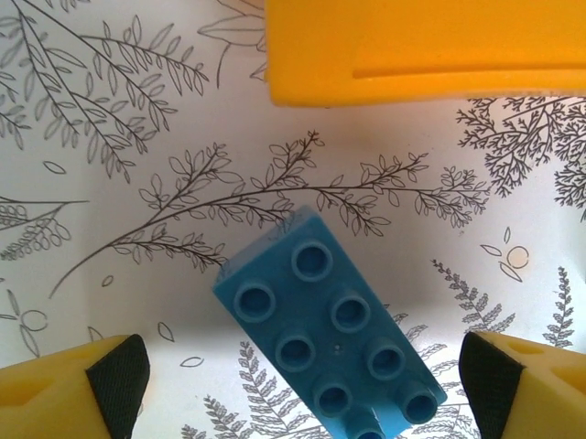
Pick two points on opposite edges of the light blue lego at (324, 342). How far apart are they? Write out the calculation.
True size ≈ 3.1 cm
Edges: (281, 374), (381, 303)
Size in pixels = √((381 - 281)² + (374 - 303)²) = 123 px
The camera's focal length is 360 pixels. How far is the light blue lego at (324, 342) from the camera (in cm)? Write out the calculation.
Depth = focal length · true size / size in pixels = 360 · 3.1 / 123 = 9.1 cm
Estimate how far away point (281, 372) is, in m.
0.089
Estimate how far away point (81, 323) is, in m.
0.102
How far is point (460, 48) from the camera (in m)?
0.066
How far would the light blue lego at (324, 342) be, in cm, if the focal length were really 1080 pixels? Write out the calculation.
Depth = focal length · true size / size in pixels = 1080 · 3.1 / 123 = 27.2 cm
